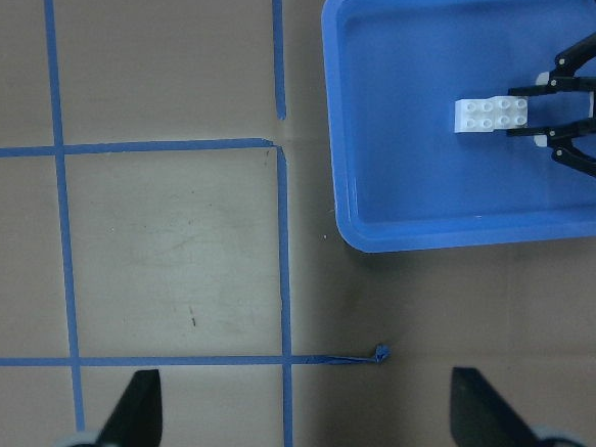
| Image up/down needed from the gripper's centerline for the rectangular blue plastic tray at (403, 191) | up |
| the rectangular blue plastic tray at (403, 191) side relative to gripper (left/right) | right |
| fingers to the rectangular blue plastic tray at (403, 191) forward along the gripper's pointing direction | 344mm |
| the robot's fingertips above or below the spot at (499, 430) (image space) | above |
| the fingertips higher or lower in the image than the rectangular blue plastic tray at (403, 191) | lower |
